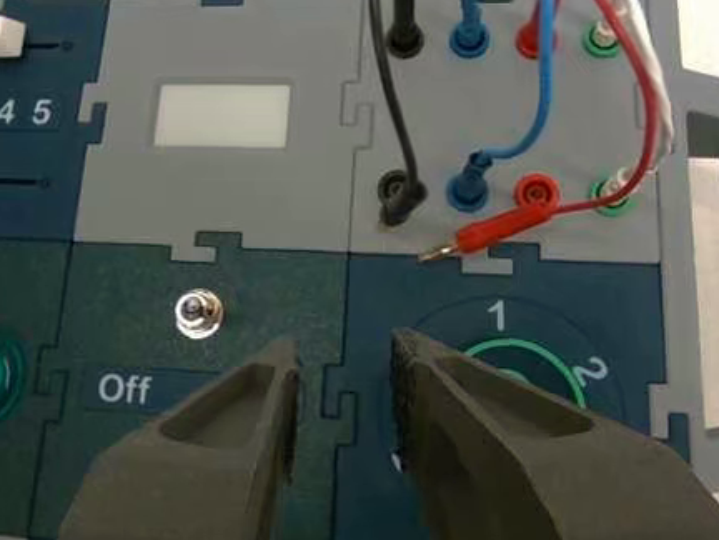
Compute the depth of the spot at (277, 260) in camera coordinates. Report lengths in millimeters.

240 mm

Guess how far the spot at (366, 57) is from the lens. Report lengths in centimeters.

25.2 cm

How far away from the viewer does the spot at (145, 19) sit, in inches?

10.3 in

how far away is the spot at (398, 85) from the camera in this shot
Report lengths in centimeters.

24.9 cm

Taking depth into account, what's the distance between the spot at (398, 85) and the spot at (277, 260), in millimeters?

75 mm

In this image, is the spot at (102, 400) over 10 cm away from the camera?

yes

